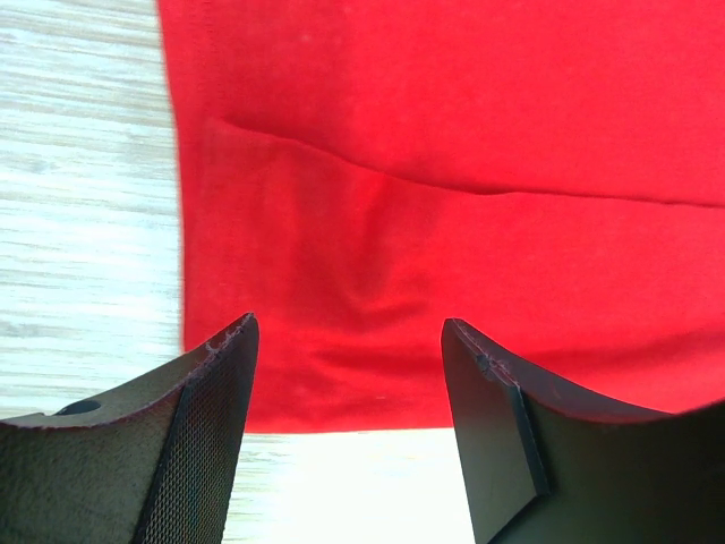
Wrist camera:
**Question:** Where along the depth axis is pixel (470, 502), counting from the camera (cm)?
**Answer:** 11.5 centimetres or so.

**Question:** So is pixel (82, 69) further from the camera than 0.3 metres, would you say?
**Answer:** No.

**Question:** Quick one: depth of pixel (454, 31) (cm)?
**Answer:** 17.8 centimetres or so.

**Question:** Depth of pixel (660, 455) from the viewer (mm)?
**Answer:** It's 49 millimetres away.

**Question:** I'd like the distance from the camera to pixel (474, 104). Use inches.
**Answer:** I'd estimate 7.3 inches.

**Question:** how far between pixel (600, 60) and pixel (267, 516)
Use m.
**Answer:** ~0.260 metres

